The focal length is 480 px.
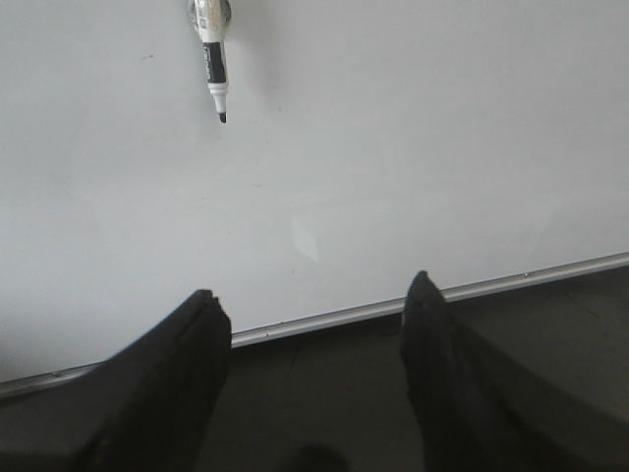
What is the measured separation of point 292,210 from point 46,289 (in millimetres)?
226

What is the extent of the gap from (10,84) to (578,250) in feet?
1.762

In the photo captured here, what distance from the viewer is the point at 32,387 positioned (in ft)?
1.529

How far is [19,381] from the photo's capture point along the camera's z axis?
1.524 feet

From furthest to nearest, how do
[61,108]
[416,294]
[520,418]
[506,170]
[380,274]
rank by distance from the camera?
1. [380,274]
2. [506,170]
3. [61,108]
4. [416,294]
5. [520,418]

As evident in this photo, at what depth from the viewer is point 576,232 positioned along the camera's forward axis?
49.8 centimetres

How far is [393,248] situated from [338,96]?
0.160 meters

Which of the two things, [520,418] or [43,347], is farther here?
[43,347]

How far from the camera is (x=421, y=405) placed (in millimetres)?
100

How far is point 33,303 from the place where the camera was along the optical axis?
43.0cm

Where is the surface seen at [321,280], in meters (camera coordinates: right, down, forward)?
(0.006, 0.065, 0.471)

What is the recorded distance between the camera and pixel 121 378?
0.253 feet

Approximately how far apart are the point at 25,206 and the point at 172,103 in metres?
0.146

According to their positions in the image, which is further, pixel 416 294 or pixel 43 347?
pixel 43 347

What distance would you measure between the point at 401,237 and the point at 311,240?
0.291 ft

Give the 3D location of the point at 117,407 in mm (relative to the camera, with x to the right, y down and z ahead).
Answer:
(-28, 27, 68)

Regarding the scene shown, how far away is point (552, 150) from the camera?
1.466 ft

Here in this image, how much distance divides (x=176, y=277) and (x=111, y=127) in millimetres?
145

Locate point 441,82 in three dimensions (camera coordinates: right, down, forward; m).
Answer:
(0.105, -0.110, 0.402)

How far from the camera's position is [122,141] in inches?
14.97

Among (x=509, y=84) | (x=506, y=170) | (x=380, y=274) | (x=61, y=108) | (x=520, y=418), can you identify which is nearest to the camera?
(x=520, y=418)

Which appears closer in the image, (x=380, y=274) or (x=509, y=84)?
(x=509, y=84)

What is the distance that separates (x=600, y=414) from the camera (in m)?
0.068
